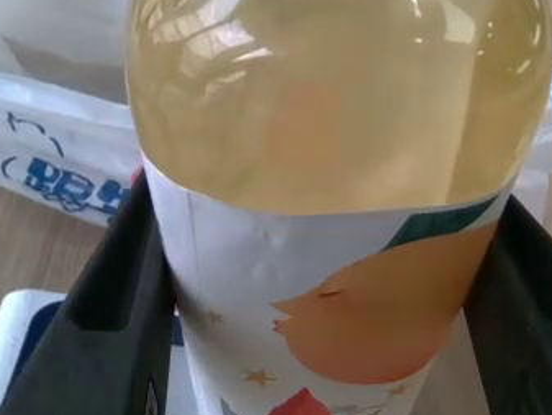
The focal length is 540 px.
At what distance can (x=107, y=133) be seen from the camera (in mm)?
238

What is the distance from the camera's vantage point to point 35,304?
22.3 centimetres

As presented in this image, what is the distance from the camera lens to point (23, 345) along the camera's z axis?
21.3cm

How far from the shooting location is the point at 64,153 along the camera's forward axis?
0.835 feet

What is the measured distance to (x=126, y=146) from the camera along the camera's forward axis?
0.797ft
